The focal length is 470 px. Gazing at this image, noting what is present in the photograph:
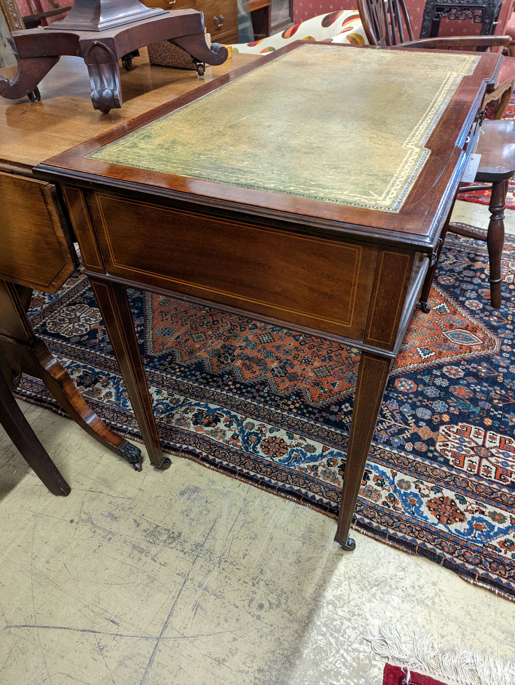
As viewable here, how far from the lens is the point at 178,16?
1.18 metres

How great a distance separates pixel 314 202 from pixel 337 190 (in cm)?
5

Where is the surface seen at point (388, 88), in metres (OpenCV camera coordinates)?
(0.31, -0.59, 1.10)

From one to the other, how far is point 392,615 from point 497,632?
23 cm

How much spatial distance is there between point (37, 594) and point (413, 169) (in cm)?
126

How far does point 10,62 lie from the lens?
3148 millimetres

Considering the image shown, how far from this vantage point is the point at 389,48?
1.42 metres

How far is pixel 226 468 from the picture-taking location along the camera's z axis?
4.62 feet

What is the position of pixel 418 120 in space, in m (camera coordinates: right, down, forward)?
(0.31, -0.43, 0.92)

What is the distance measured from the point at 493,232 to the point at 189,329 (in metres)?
1.22

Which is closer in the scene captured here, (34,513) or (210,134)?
(210,134)

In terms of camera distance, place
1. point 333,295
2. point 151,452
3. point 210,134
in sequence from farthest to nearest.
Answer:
point 151,452
point 210,134
point 333,295

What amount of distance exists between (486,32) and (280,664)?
406 cm

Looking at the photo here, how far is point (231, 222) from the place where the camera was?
74cm

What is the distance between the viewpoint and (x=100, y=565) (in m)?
1.20

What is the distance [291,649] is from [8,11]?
3737 millimetres

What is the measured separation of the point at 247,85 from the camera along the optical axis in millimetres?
1159

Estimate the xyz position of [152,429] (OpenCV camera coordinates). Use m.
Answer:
(-0.30, 0.25, 1.33)

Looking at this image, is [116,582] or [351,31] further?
[351,31]

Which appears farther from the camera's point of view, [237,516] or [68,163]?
[237,516]

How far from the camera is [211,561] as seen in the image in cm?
121

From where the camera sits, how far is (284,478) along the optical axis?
137cm

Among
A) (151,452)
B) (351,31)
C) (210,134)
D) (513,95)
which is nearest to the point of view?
(210,134)
